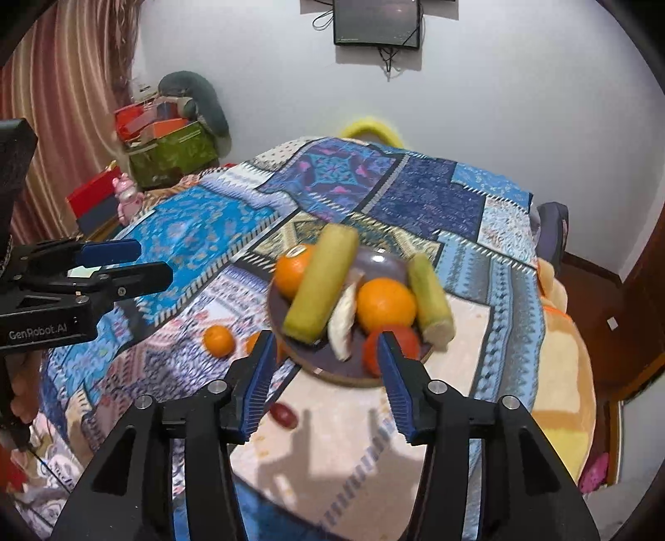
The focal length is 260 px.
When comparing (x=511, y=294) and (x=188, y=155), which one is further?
(x=188, y=155)

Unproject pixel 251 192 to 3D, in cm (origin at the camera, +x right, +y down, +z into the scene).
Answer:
(-13.7, -15.6, 45.4)

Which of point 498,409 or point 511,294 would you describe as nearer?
point 498,409

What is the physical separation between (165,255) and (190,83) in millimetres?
1389

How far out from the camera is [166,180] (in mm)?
976

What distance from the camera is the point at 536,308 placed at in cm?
25.8

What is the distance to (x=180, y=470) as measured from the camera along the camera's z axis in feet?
0.484

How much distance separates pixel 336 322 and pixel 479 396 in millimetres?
166

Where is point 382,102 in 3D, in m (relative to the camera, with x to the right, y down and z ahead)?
(0.284, -0.837, 1.021)

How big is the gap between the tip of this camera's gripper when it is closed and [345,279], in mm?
107

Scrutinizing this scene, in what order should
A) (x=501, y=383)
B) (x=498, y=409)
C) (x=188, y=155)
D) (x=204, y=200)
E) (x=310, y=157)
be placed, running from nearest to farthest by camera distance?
(x=498, y=409), (x=501, y=383), (x=204, y=200), (x=310, y=157), (x=188, y=155)

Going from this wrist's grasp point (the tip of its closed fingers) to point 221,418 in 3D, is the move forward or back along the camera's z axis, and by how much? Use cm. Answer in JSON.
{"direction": "back", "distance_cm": 6.4}

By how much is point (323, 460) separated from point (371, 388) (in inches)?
3.17

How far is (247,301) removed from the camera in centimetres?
28.9

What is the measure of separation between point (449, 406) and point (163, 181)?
161.1cm

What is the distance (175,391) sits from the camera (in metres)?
0.210

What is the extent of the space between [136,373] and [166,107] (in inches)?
59.22

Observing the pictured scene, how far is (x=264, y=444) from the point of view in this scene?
179mm

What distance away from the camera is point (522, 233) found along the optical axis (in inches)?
14.19

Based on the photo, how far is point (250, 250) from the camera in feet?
1.180

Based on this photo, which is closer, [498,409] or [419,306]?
[498,409]

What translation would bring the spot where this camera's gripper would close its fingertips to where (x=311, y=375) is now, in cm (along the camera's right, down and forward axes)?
(-1.3, 5.7, 10.2)

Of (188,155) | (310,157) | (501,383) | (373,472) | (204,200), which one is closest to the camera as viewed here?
(373,472)

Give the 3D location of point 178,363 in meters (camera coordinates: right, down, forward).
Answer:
(-0.158, 0.095, 0.234)

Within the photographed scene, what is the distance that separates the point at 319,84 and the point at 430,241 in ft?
3.739

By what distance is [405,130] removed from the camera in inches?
42.51

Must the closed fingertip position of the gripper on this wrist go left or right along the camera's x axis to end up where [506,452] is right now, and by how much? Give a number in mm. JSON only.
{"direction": "right", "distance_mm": 48}
